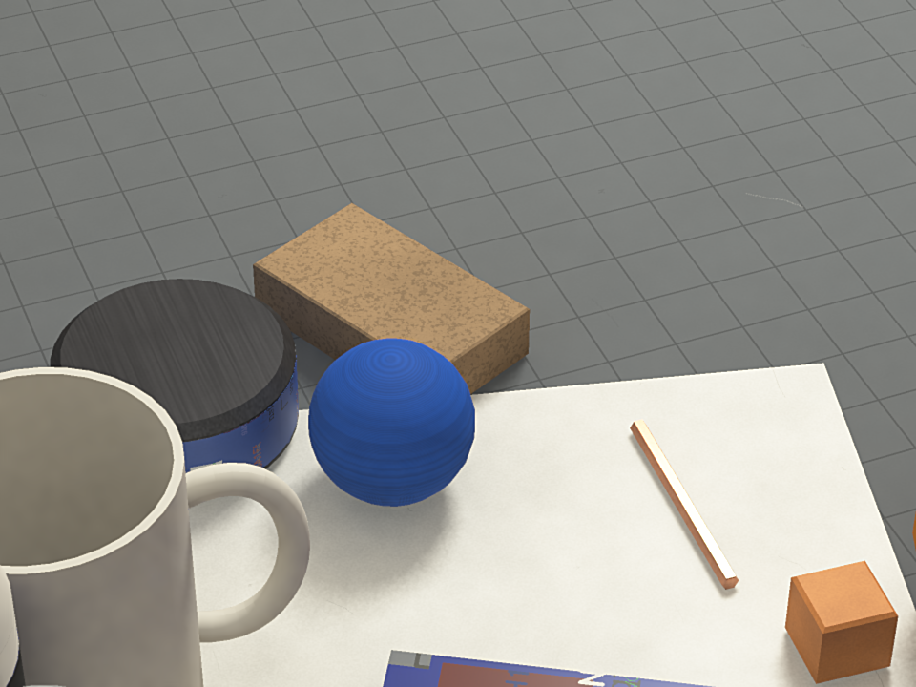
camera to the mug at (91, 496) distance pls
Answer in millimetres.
approximately 845 millimetres
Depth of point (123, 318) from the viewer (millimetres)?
approximately 940 millimetres
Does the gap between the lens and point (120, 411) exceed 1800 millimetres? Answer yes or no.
no
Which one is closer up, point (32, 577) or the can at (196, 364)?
point (32, 577)
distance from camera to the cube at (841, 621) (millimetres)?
approximately 843 millimetres
